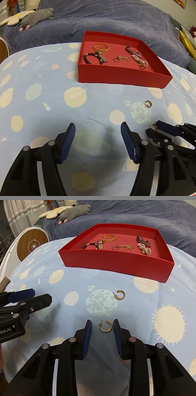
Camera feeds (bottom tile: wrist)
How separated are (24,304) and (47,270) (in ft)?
0.63

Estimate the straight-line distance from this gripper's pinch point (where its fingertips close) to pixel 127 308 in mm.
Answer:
44

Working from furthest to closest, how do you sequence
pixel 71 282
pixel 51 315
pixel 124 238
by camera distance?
pixel 124 238 → pixel 71 282 → pixel 51 315

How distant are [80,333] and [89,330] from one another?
16 millimetres

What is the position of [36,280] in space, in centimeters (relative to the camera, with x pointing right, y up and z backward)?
(-18.0, 5.1, -22.4)

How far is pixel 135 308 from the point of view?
5.27 inches

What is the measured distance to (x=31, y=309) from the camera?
0.288 ft

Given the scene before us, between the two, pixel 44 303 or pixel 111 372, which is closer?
pixel 111 372

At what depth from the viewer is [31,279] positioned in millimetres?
234

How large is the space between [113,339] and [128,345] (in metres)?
0.04

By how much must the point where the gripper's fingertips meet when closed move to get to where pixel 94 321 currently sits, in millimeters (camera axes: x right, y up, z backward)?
(-12, 2, -5)

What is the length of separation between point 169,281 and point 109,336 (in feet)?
0.52

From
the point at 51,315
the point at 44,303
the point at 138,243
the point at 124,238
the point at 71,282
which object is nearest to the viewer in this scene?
the point at 44,303

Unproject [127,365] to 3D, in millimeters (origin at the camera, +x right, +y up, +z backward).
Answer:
(37, -86, -91)

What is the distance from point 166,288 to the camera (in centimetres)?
14.0

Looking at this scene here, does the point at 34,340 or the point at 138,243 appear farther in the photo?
the point at 138,243

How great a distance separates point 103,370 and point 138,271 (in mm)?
170

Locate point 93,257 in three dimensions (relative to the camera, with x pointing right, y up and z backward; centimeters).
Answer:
(-1.0, 7.8, -17.0)

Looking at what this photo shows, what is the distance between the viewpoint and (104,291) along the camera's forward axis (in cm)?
16.0

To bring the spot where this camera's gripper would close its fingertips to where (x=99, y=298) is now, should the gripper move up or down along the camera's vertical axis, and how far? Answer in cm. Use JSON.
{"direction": "up", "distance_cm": 3.6}

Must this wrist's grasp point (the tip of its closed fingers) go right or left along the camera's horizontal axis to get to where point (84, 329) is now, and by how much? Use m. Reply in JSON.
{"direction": "left", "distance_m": 0.022}

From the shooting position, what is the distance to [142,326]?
11.6 cm

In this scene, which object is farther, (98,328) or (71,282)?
(71,282)

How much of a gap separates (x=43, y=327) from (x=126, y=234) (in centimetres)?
39.4

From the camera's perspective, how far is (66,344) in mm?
71

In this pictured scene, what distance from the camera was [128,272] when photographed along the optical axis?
0.17m

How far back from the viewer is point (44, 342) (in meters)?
0.12
